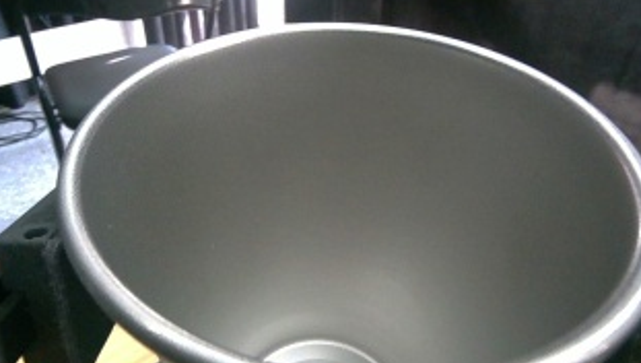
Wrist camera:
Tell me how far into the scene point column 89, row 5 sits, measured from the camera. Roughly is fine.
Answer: 87 centimeters
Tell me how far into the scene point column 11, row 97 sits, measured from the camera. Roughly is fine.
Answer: 181 centimeters
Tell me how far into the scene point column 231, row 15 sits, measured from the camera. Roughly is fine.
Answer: 218 centimeters
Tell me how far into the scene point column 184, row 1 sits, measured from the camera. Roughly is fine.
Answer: 95 centimeters
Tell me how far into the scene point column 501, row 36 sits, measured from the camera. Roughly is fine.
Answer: 125 centimeters
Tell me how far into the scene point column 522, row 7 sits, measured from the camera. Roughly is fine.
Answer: 119 centimeters
